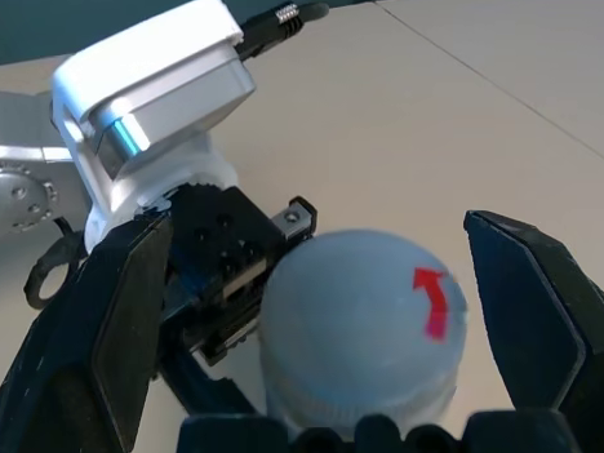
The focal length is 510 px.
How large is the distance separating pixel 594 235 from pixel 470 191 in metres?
0.11

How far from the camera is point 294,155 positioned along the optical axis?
0.53 metres

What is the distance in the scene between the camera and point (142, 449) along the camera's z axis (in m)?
0.30

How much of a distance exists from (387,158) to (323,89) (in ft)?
0.53

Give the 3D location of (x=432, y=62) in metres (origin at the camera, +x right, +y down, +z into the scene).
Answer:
(0.180, -0.226, 0.699)

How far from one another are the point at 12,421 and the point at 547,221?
473 millimetres

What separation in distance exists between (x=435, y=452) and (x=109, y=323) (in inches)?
2.22

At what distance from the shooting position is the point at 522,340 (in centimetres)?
10.1

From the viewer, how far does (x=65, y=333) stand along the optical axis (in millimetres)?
84

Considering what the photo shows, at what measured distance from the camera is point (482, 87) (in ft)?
2.13

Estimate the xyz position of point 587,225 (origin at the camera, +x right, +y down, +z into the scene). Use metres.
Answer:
(0.253, -0.001, 0.462)

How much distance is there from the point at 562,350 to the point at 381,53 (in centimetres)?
69.0

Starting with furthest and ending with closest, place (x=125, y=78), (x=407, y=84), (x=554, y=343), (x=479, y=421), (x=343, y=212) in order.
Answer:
(x=407, y=84)
(x=343, y=212)
(x=125, y=78)
(x=554, y=343)
(x=479, y=421)

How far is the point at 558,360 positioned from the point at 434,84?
61.1 cm

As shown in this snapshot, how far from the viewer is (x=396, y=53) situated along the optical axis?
0.72m

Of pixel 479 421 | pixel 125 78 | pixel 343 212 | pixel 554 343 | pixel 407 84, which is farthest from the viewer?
pixel 407 84

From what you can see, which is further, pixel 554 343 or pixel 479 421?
pixel 554 343

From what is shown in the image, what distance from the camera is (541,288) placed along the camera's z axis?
0.309 feet

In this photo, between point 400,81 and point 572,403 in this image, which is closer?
point 572,403

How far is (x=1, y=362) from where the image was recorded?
341mm

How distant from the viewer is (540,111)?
1.989 feet

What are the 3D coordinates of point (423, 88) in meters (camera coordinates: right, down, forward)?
(0.153, -0.174, 0.642)

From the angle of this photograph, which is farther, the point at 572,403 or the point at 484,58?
the point at 484,58
